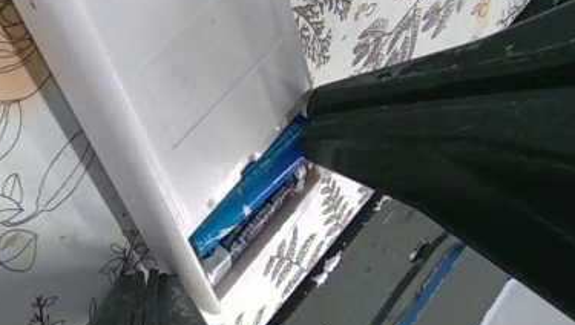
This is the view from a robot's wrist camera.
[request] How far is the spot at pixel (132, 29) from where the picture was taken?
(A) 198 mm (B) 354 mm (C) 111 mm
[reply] (C) 111 mm
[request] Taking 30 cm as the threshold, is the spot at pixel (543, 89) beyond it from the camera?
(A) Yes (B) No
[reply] (B) No
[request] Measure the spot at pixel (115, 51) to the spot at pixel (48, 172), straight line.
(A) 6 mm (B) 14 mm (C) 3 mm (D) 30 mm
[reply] (D) 30 mm
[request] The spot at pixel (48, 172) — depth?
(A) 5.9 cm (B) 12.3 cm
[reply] (B) 12.3 cm
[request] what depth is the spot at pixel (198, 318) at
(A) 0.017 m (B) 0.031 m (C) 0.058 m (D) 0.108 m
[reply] (D) 0.108 m
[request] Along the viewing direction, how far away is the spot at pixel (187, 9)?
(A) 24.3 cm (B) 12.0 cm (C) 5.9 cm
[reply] (B) 12.0 cm
